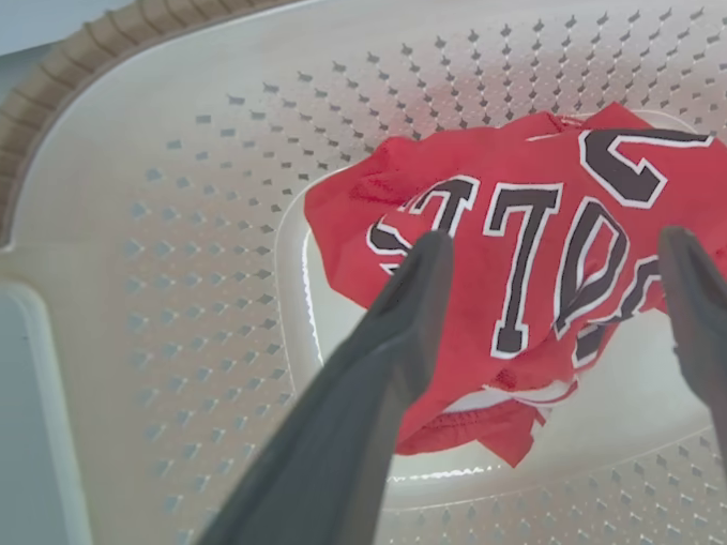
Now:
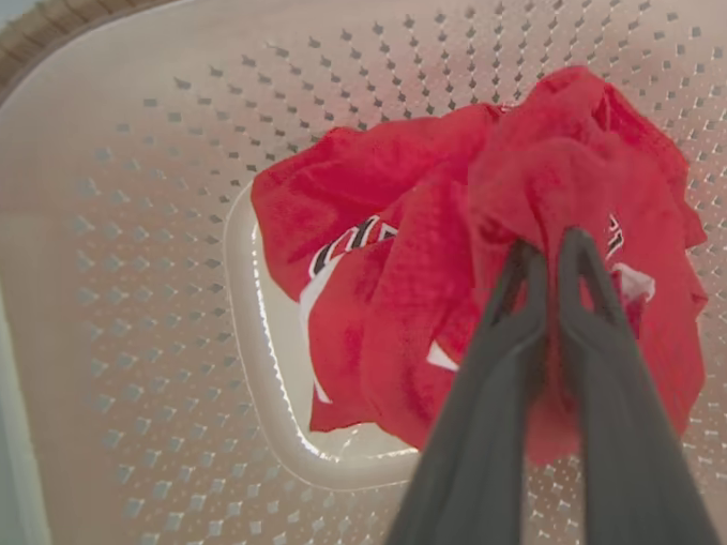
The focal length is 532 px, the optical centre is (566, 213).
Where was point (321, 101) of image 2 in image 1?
[377, 112]
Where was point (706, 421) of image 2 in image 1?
out of view
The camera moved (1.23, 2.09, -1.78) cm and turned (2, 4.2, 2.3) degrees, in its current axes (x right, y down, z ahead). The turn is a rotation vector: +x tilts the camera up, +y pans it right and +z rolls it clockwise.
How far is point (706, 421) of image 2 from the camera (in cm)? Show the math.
Same point in image 1: out of view, so can't triangulate
Depth ≈ 27.3 cm
